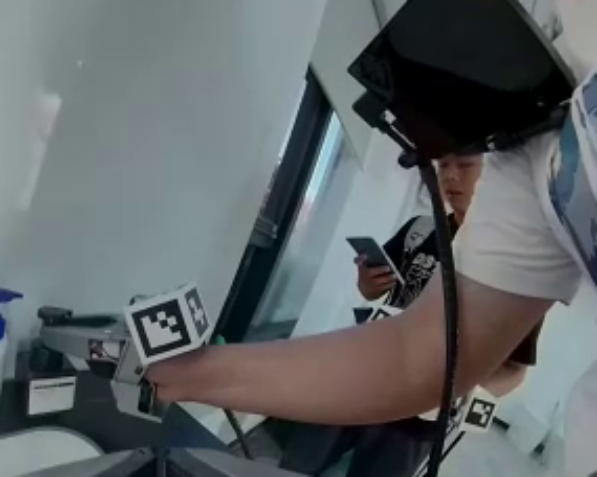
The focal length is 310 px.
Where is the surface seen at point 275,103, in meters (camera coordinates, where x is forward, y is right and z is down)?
(0.744, -0.039, -0.311)

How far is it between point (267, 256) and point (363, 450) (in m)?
1.041

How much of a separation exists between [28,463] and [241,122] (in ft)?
2.275

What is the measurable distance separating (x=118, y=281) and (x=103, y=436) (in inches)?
9.87

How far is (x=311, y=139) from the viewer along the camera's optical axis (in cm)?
164.9

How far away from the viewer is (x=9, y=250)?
273 millimetres

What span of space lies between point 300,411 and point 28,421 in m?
0.346

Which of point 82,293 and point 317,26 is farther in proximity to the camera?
point 317,26

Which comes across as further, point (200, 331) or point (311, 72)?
point (311, 72)

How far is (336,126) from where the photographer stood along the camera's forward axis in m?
1.866

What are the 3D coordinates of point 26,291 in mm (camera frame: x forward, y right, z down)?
(302, -345, 59)

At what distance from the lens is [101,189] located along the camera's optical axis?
38.4cm

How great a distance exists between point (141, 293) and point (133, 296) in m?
0.020

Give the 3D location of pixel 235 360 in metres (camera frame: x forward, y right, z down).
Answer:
(0.338, -0.064, 0.137)

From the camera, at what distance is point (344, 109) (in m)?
1.767

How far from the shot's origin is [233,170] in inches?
26.24

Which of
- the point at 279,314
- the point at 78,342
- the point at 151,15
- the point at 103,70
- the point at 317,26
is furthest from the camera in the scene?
the point at 279,314

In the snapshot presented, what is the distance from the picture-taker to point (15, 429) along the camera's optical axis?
0.225 m

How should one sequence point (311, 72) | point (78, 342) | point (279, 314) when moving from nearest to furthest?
point (78, 342) < point (311, 72) < point (279, 314)

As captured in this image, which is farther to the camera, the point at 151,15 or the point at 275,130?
the point at 275,130

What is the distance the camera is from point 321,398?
0.339 metres

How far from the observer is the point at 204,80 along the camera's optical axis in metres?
0.517

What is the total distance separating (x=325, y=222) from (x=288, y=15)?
5.535 feet
